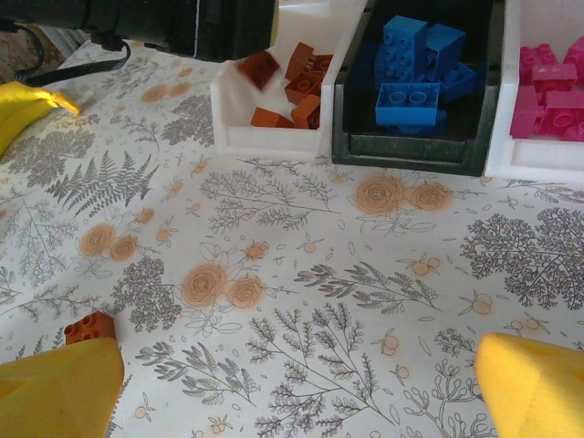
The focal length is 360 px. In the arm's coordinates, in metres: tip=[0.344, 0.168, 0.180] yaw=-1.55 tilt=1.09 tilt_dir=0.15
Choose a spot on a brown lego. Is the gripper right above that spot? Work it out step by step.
Brown lego: at (96, 324)
Spot straight below the gripper: (363, 426)
Error right in the image: about -0.206 m
Error up in the image: about 0.080 m
Image right, in the arm's axes = (cos(yaw), sin(yaw)) = (cos(-1.55), sin(-1.55)) = (0.021, -1.000)
Image up, in the arm's axes = (-sin(yaw), cos(yaw)) = (1.000, 0.021)
Move = error right * image right + error up * image up = -0.206 * (0.021, -1.000) + 0.080 * (1.000, 0.021) = (0.076, 0.208) m
Goal = tip + move = (0.344, 0.168) + (0.076, 0.208) = (0.420, 0.376) m
Distance to move = sqrt(0.076^2 + 0.208^2) = 0.221 m
Lined up (within 0.02 m)? 0.221 >= 0.02, so no
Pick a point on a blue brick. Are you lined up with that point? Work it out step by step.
Blue brick: at (404, 104)
Spot straight below the gripper: (363, 426)
Error right in the image: about 0.070 m
Error up in the image: about 0.221 m
Image right, in the arm's axes = (cos(yaw), sin(yaw)) = (cos(-1.55), sin(-1.55)) = (0.021, -1.000)
Image up, in the arm's axes = (-sin(yaw), cos(yaw)) = (1.000, 0.021)
Move = error right * image right + error up * image up = 0.070 * (0.021, -1.000) + 0.221 * (1.000, 0.021) = (0.222, -0.065) m
Goal = tip + move = (0.344, 0.168) + (0.222, -0.065) = (0.566, 0.103) m
Distance to move = sqrt(0.222^2 + (-0.065)^2) = 0.231 m
Lined up (within 0.02 m)? 0.231 >= 0.02, so no
